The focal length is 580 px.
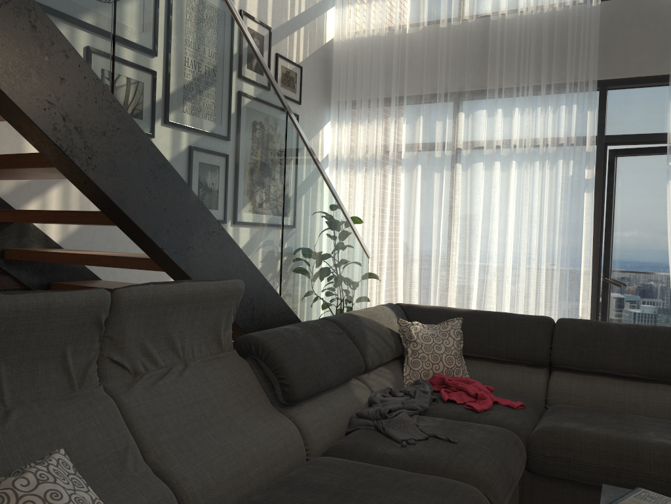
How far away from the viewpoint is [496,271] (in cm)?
489

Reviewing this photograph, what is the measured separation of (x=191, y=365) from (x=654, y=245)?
4074mm

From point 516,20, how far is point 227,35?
3.19 metres

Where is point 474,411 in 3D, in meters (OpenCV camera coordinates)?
(0.62, 0.71, 2.59)

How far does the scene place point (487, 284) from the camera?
194 inches

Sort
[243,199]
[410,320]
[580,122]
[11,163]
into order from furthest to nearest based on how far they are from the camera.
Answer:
[580,122]
[410,320]
[243,199]
[11,163]

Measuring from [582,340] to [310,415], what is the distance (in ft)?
5.26

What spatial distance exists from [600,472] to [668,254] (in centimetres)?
250

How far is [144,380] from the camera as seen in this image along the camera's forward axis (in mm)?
1782

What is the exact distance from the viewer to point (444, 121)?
16.8 feet

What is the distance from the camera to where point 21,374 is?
147cm

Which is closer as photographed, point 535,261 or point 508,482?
point 508,482

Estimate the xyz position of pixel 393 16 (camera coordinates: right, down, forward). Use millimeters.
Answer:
(531, -2159, 5325)

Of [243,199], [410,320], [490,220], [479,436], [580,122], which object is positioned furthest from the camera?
[490,220]

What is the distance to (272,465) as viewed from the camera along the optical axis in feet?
6.27

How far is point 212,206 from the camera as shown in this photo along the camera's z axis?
2.33m

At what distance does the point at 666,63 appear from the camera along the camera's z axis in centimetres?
438

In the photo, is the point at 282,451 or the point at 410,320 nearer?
the point at 282,451

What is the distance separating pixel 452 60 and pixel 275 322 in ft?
10.6

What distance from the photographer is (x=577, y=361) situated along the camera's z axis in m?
2.97

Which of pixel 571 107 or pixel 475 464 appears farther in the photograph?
pixel 571 107

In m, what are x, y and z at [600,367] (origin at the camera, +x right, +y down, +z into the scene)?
(1.33, 0.58, 2.92)

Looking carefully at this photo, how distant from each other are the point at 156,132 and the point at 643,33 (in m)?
4.03
